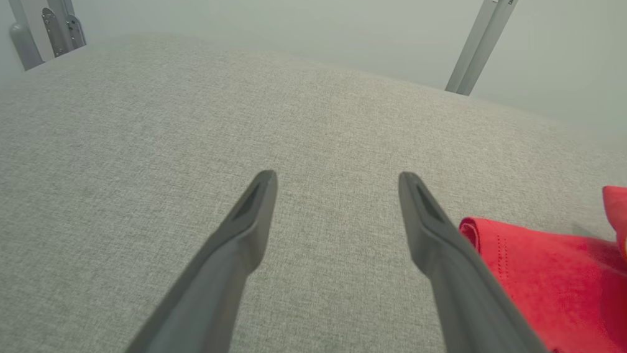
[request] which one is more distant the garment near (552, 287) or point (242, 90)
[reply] Point (242, 90)
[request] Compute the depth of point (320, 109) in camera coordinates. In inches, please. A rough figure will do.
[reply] 12 in
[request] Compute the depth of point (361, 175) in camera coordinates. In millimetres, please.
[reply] 250 mm
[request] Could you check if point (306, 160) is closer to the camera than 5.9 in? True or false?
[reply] False
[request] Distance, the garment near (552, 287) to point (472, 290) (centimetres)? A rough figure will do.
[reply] 17 cm
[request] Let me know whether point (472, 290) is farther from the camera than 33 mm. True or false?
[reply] True
